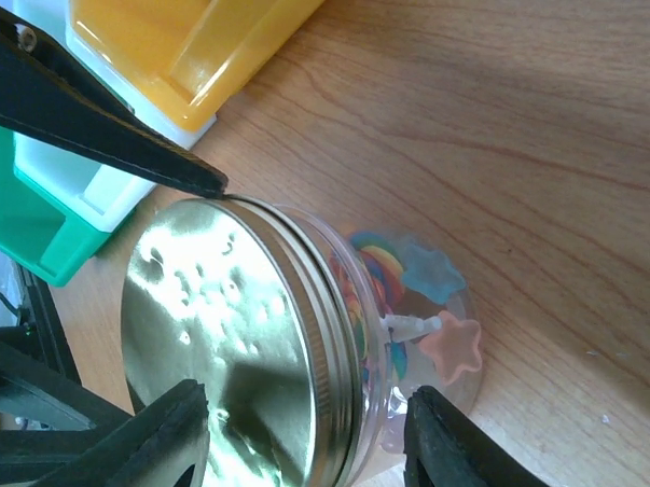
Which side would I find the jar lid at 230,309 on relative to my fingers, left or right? left
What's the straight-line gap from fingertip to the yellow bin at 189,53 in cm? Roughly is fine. 16
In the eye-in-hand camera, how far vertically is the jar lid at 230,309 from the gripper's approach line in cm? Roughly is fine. 2 up
